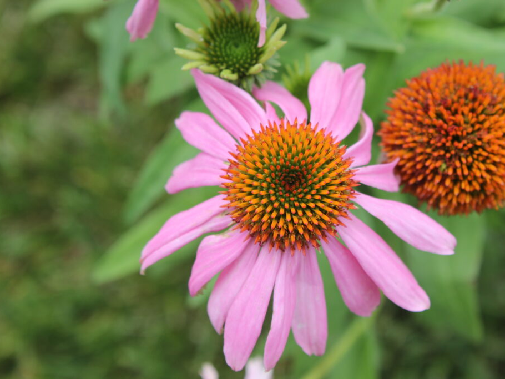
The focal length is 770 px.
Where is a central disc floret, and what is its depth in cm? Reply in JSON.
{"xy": [289, 185], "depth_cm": 19.1}
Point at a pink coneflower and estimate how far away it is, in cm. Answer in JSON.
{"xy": [288, 212], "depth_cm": 19.0}
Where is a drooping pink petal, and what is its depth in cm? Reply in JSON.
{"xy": [250, 309], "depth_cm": 18.6}
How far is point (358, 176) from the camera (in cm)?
19.5
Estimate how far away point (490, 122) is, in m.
0.189
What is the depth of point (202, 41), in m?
0.205
